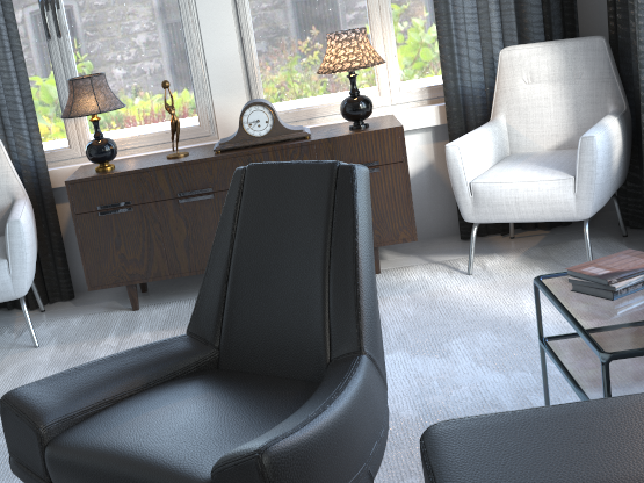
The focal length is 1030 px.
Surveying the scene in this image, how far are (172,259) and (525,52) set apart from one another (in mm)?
1681

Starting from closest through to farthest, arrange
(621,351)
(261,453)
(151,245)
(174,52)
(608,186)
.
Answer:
(261,453)
(621,351)
(608,186)
(151,245)
(174,52)

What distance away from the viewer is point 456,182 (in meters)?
4.08

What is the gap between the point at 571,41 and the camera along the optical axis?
426cm

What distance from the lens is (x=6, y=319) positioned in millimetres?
4526

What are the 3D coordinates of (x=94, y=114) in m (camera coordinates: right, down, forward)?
(-0.92, -0.52, 4.11)

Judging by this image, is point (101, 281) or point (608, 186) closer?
point (608, 186)

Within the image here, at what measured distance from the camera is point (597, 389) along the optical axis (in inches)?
93.8

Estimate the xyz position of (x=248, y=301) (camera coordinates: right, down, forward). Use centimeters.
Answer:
(-18, 15, 251)

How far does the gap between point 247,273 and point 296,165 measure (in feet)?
0.95

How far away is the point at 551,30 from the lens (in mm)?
4452

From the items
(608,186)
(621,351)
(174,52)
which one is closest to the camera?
(621,351)

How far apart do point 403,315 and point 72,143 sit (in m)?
1.79

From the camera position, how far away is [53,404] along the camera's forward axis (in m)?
2.28

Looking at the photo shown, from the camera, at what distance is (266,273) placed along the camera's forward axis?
2485 millimetres

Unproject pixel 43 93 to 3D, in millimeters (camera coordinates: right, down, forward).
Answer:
(-1262, -673, 4587)

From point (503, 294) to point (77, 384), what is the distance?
1.96 m

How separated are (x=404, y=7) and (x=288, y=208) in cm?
234

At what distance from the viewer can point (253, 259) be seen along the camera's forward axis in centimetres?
251

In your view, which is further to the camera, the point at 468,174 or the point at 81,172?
the point at 81,172

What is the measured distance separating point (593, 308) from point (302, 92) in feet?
8.13

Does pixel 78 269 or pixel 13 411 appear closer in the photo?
pixel 13 411

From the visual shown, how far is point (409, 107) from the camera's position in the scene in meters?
4.66
